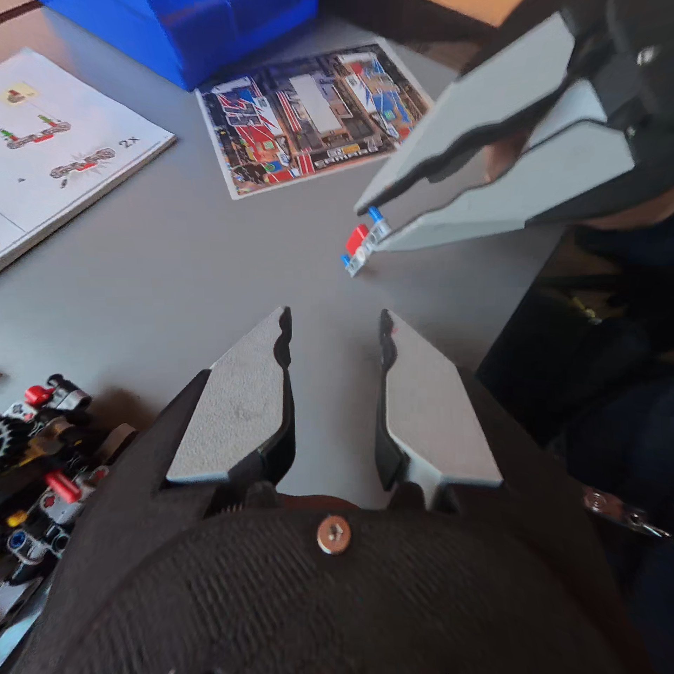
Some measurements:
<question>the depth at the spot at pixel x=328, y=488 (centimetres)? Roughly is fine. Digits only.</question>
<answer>15</answer>
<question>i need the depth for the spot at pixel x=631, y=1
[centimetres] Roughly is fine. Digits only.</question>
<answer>10</answer>
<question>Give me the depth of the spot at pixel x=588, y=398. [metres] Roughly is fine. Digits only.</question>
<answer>0.25</answer>
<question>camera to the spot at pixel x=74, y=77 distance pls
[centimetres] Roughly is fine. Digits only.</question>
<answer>26</answer>
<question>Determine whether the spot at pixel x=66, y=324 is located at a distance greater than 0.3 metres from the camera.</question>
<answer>No.</answer>
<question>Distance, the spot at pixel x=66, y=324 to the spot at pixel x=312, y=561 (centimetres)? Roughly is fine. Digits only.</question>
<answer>22</answer>
